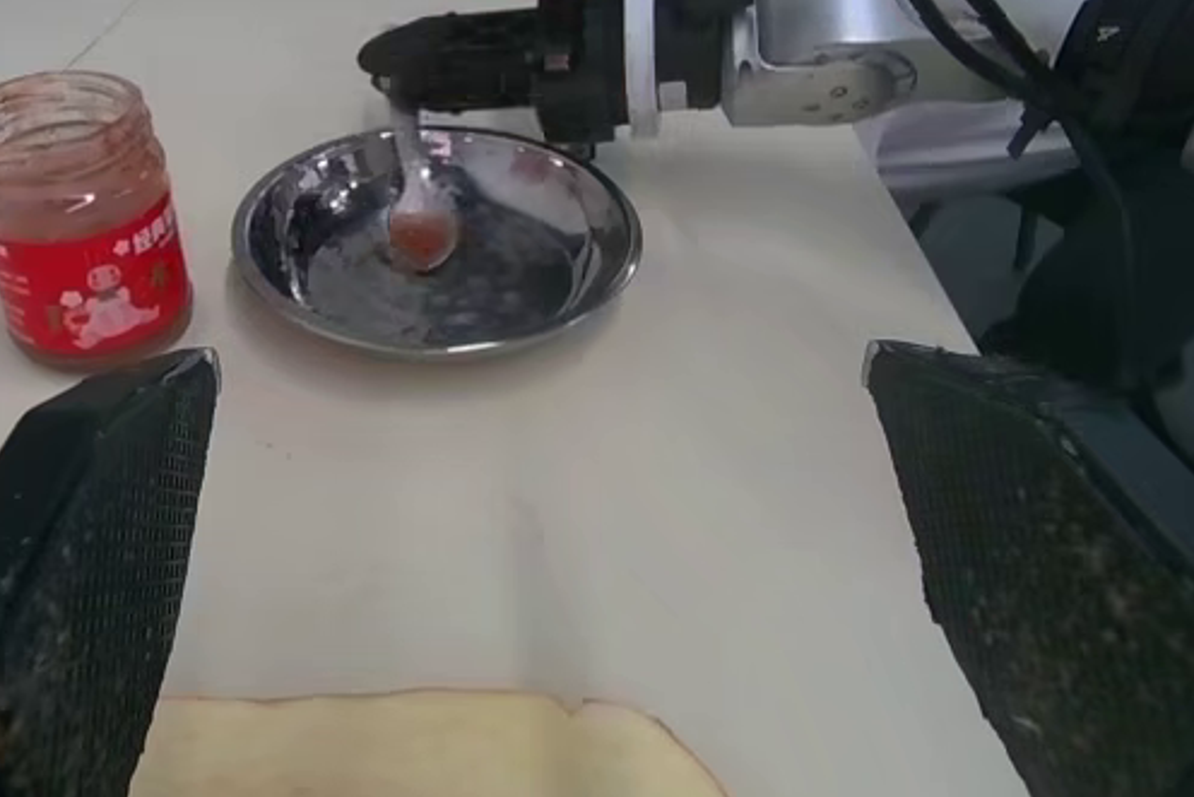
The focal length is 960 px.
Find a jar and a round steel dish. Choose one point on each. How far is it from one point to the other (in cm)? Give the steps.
Jar: pixel (68, 196), depth: about 26.5 cm
Round steel dish: pixel (550, 244), depth: about 34.9 cm
Offset across the image: about 14.2 cm
Depth offset = 34.9 - 26.5 = 8.4 cm
Straight-line distance = sqrt(offset across the image^2 + depth offset^2) = sqrt(14.2^2 + 8.4^2) = 16.5 cm
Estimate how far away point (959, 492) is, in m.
0.083
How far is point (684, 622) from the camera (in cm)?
23.1
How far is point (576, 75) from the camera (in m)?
0.346
